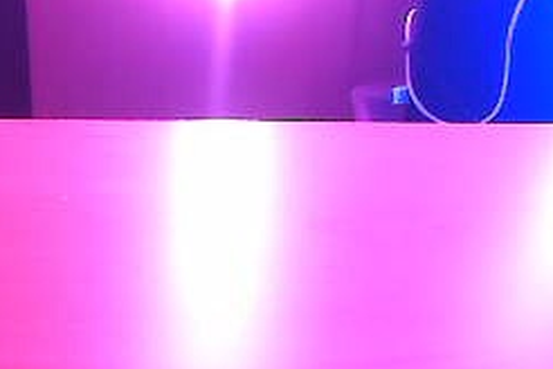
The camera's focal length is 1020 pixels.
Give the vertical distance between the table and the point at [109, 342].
It's 0.0 centimeters up.

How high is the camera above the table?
The camera is at 37.2 centimeters.

